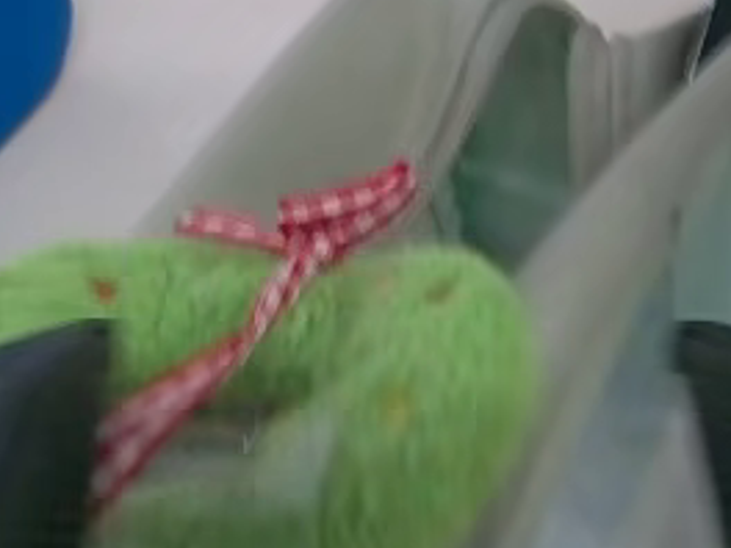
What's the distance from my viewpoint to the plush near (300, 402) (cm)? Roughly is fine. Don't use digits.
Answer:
eleven centimetres
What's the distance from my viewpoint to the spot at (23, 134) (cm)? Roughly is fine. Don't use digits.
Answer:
forty-three centimetres
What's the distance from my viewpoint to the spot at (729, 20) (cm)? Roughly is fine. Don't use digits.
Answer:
sixteen centimetres
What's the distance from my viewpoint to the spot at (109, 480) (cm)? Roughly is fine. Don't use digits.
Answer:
ten centimetres
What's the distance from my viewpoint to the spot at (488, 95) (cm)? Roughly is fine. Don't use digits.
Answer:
eighteen centimetres
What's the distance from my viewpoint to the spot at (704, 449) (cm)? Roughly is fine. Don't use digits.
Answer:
ten centimetres
